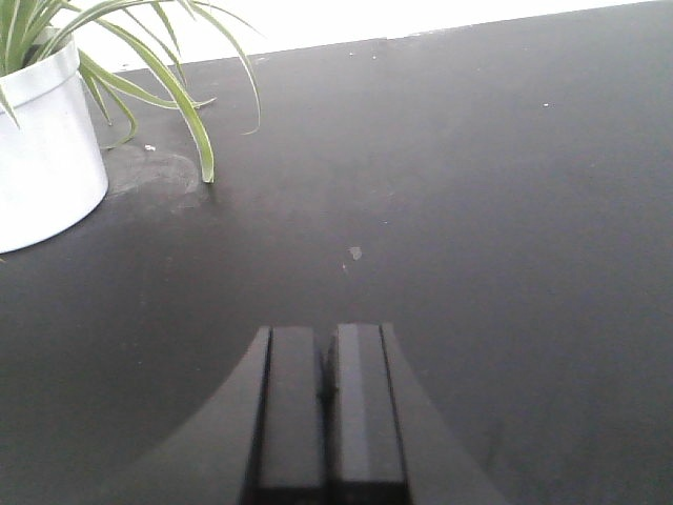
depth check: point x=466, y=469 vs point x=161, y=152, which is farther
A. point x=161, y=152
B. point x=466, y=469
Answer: A
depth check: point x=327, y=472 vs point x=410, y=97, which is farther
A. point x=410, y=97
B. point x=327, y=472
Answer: A
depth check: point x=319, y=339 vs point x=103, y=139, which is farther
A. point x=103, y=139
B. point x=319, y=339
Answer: A
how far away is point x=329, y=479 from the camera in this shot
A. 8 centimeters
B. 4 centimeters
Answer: A
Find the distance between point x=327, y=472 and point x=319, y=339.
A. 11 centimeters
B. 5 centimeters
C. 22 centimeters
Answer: C
